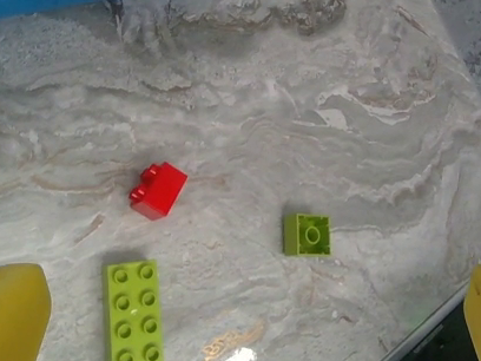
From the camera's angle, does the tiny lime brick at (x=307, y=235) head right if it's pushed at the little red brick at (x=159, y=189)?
no
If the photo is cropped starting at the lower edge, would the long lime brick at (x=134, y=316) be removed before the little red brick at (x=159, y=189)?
yes
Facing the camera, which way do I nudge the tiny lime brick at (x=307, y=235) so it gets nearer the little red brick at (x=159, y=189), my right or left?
right
